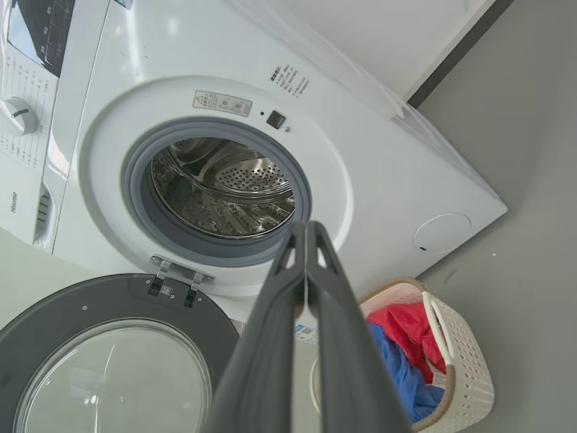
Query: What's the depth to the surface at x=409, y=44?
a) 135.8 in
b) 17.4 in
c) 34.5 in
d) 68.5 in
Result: c
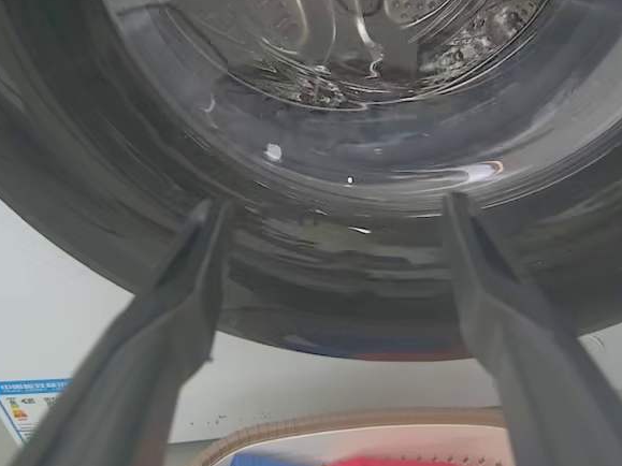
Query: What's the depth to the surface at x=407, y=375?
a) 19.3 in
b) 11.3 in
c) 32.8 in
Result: a
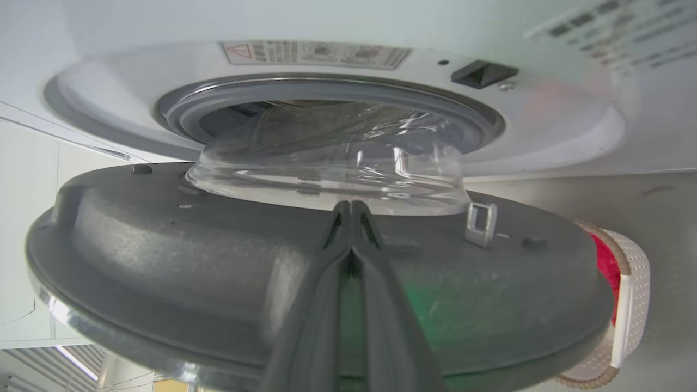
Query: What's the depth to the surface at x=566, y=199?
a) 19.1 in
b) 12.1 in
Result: a
